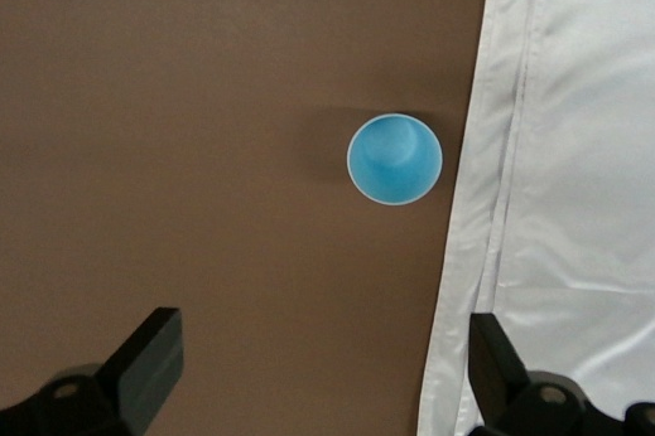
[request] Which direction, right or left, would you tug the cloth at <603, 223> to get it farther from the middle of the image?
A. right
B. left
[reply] A.
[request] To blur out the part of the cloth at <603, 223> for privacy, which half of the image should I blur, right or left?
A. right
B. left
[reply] A.
